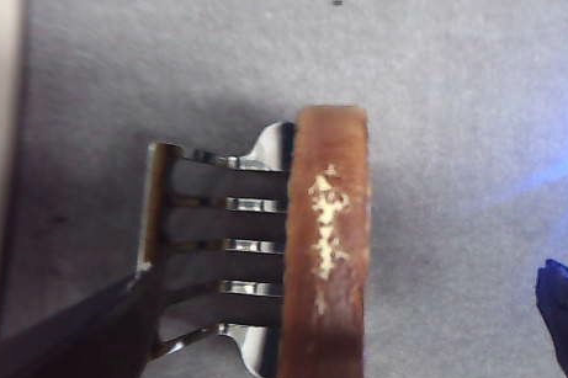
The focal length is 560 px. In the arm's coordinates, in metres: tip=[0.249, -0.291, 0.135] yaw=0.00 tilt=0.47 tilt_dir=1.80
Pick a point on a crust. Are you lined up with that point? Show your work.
Crust: pixel (325, 280)
Where the gripper would land: (352, 281)
Error right in the picture ~ -0.004 m
Error up in the picture ~ 0.002 m
Picture right, in the arm's axes = (cos(yaw), sin(yaw)) = (cos(0.00), sin(0.00)) = (1.000, 0.000)
Picture up, in the arm's axes = (-sin(yaw), cos(yaw)) = (0.000, 1.000)
Move = error right * picture right + error up * picture up = -0.004 * (1.000, 0.000) + 0.002 * (0.000, 1.000) = (-0.004, 0.002) m
Target = tip + move = (0.249, -0.291) + (-0.004, 0.002) = (0.245, -0.289) m
Distance to move = sqrt((-0.004)**2 + 0.002**2) = 0.004 m
Lined up (within 0.02 m)? 0.004 < 0.02, so yes
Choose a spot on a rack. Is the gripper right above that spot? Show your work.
Rack: pixel (215, 243)
Where the gripper would land: (352, 281)
Error right in the picture ~ -0.078 m
Error up in the picture ~ 0.005 m
Picture right, in the arm's axes = (cos(yaw), sin(yaw)) = (cos(0.00), sin(0.00)) = (1.000, 0.000)
Picture up, in the arm's axes = (-sin(yaw), cos(yaw)) = (0.000, 1.000)
Move = error right * picture right + error up * picture up = -0.078 * (1.000, 0.000) + 0.005 * (0.000, 1.000) = (-0.078, 0.005) m
Target = tip + move = (0.249, -0.291) + (-0.078, 0.005) = (0.171, -0.286) m
Distance to move = sqrt((-0.078)**2 + 0.005**2) = 0.078 m
Lined up (within 0.02 m)? 0.078 >= 0.02, so no
